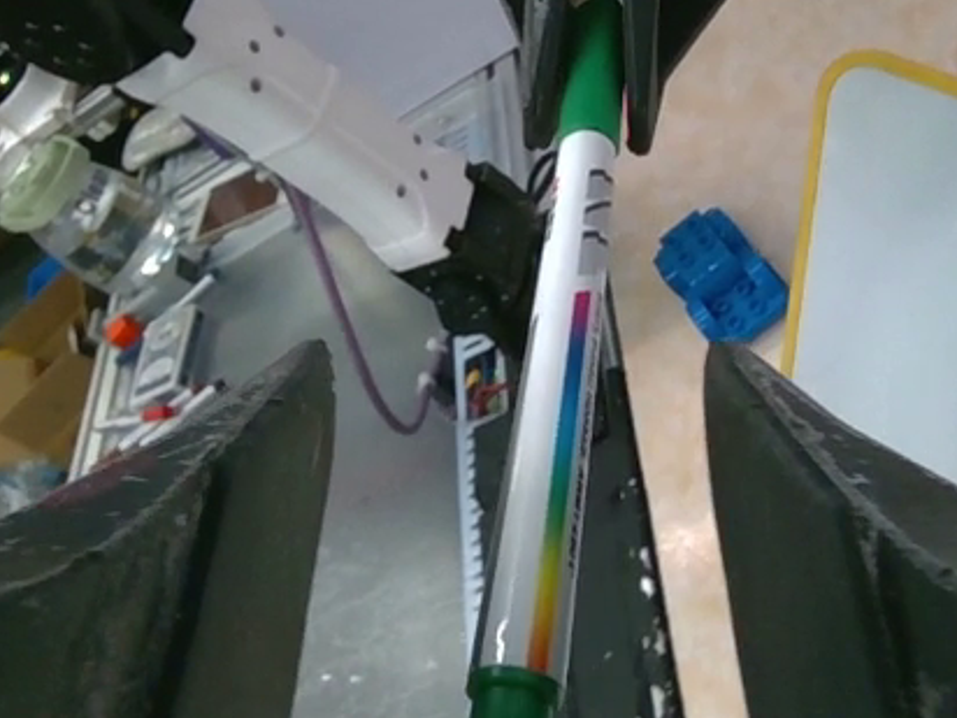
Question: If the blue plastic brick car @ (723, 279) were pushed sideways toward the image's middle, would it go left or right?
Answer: left

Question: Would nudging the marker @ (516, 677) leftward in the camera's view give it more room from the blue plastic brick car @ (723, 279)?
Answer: yes

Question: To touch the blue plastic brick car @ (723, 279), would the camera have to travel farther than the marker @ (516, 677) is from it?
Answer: yes

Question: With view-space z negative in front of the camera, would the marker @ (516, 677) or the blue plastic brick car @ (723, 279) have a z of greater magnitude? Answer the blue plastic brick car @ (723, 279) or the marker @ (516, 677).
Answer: the blue plastic brick car

